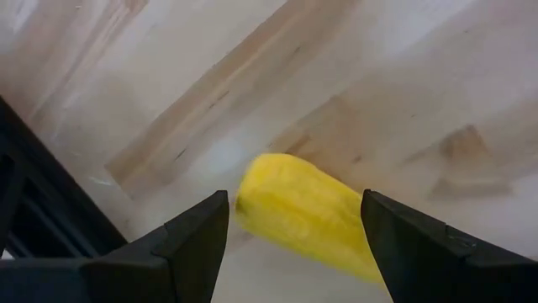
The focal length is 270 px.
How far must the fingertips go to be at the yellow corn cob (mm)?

12 mm.

